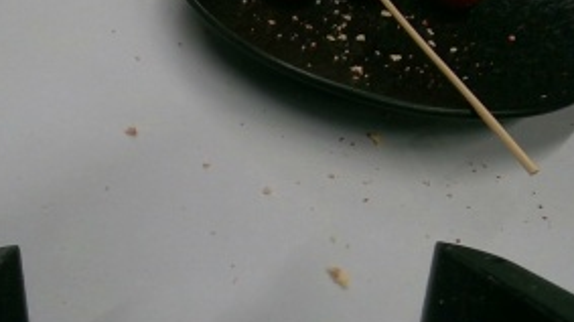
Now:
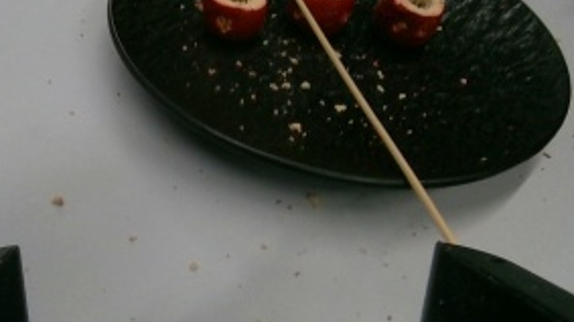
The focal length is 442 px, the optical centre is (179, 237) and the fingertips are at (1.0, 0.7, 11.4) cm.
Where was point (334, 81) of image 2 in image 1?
[386, 36]
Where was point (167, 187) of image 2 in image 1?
[234, 123]
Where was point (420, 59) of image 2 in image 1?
[467, 20]
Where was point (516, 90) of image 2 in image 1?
[565, 43]
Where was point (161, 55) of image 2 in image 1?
[224, 4]
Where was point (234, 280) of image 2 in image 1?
[306, 203]
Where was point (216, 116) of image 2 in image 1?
[281, 55]
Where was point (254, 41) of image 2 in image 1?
[307, 0]
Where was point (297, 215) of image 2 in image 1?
[360, 151]
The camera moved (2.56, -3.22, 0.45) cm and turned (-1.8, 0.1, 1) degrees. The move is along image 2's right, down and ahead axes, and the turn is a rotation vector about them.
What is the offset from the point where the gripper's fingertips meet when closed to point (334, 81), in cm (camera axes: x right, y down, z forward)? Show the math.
In image 1: (386, 36)
Lens distortion: small
Corrected for the turn = (386, 36) rotated by (1.8, -0.1, -1) degrees = (384, 16)
Disparity in y = 16 - 81 = -65 px
Pixels from centre = 16 - 237 = -221 px
Depth = (focal length · move down - pixels from centre · move ahead) / disparity = (442 · (-3.22) - (-221) · 0.45) / (-65) = (-1423.24 - (-99.45)) / (-65) = -1323.79 / (-65) = 20.4 cm
Right of the camera = (x - centre x) · depth / focal length = (334 - 179) · 20.4 / 442 = 7.2 cm
Down from the camera = (y - centre y) · depth / focal length = (81 - 237) · 20.4 / 442 = -7.2 cm
From the fingertips = (right, down, depth) - fingertips = (7.2, -7.2, 20.4) - (1.0, 0.7, 11.4) = (6.2, -7.9, 9.0) cm
Between the fingers? no
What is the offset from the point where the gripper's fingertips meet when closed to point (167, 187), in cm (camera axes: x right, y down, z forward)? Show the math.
In image 1: (234, 123)
Lens distortion: small
Corrected for the turn = (234, 123) rotated by (1.8, -0.1, -1) degrees = (232, 107)
Disparity in y = 107 - 187 = -80 px
Pixels from centre = 107 - 237 = -130 px
Depth = (focal length · move down - pixels from centre · move ahead) / disparity = (442 · (-3.22) - (-130) · 0.45) / (-80) = (-1423.24 - (-58.5)) / (-80) = -1364.74 / (-80) = 17.1 cm
Right of the camera = (x - centre x) · depth / focal length = (167 - 179) · 17.1 / 442 = -0.5 cm
Down from the camera = (y - centre y) · depth / focal length = (187 - 237) · 17.1 / 442 = -1.9 cm
From the fingertips = (right, down, depth) - fingertips = (-0.5, -1.9, 17.1) - (1.0, 0.7, 11.4) = (-1.5, -2.6, 5.7) cm
Between the fingers? no
